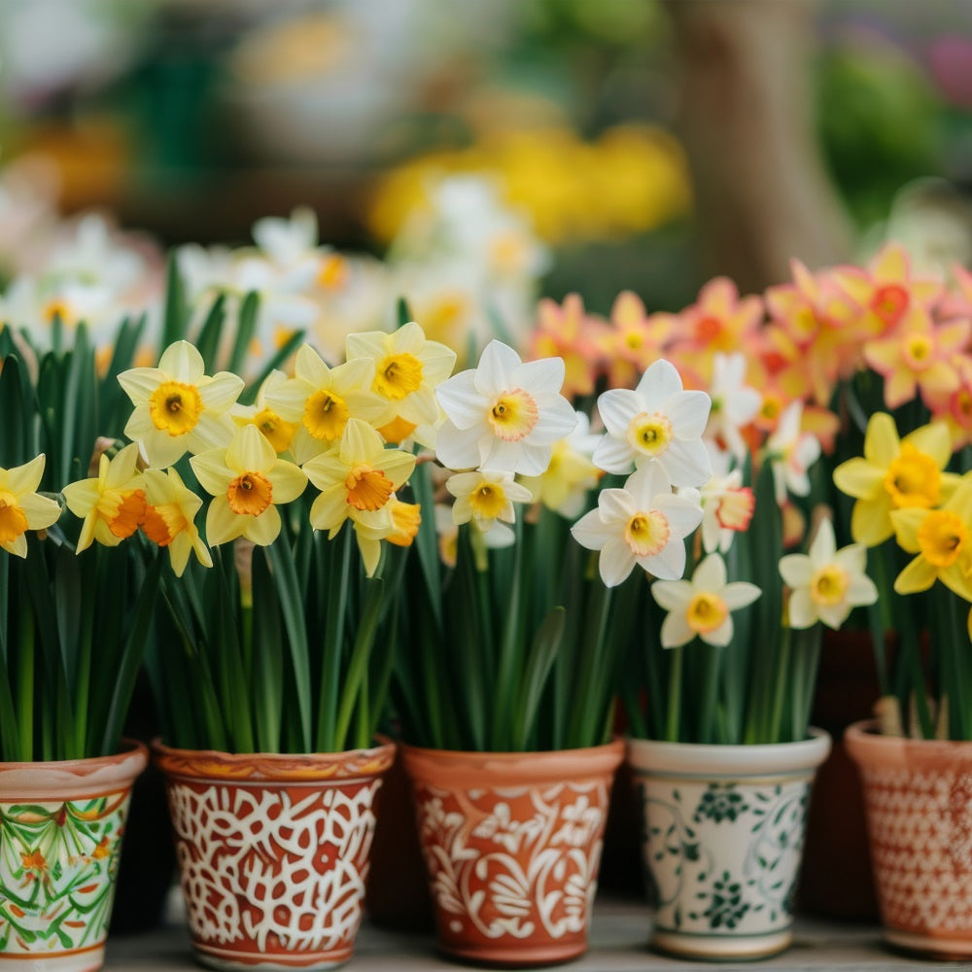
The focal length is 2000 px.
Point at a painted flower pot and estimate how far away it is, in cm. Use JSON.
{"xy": [725, 842], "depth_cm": 106.6}
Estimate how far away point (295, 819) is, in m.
1.02
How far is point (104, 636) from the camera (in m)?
1.03
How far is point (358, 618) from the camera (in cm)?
104.9
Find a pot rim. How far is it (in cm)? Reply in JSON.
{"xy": [729, 755], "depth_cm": 106.0}
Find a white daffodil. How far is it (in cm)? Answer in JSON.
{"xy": [503, 413], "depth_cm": 97.6}
